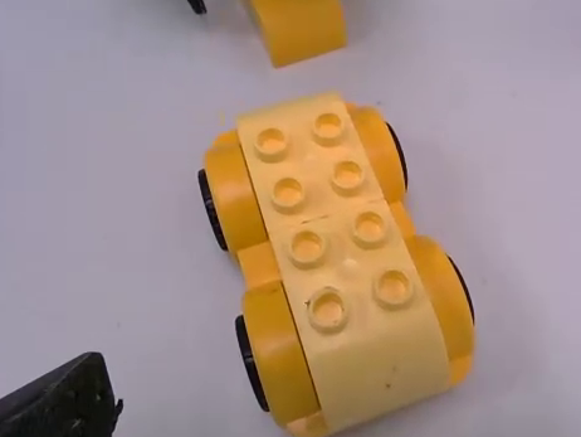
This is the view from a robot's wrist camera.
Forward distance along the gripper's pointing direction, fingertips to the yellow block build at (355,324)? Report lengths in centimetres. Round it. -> Approx. 2 cm.
